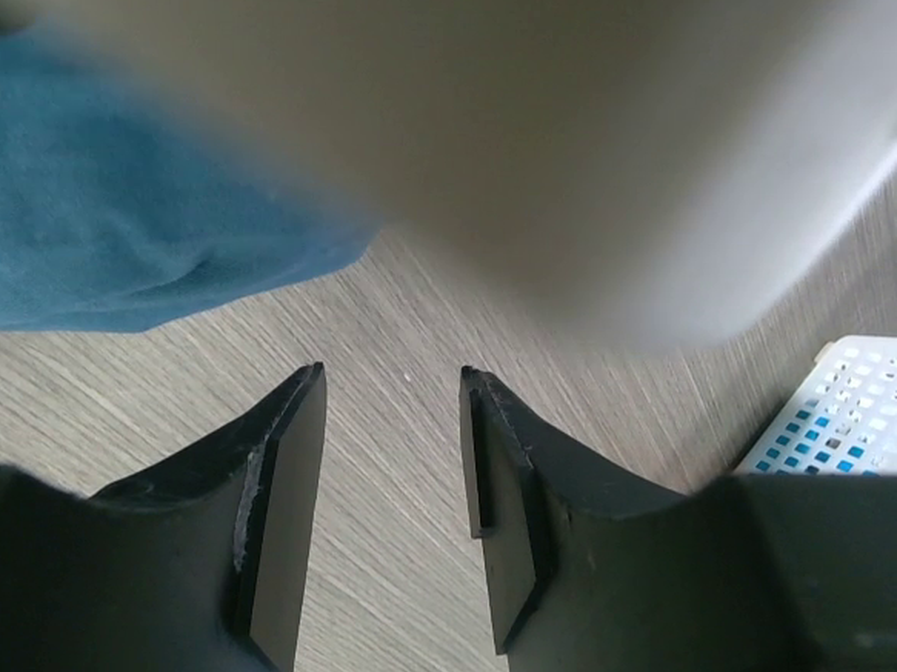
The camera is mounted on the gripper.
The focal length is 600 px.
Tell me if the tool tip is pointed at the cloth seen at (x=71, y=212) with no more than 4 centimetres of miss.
no
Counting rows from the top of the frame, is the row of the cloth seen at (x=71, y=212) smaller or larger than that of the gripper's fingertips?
smaller
